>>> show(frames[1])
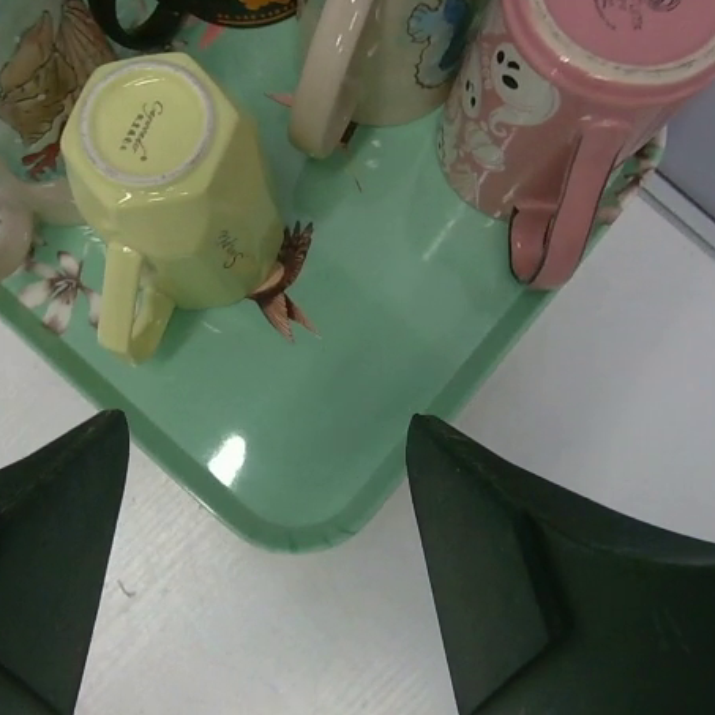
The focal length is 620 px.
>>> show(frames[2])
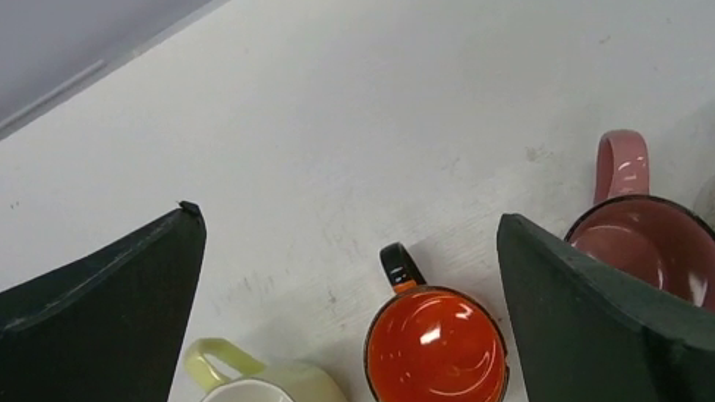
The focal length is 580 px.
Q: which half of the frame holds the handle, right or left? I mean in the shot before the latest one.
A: Right.
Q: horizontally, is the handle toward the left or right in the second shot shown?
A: Right.
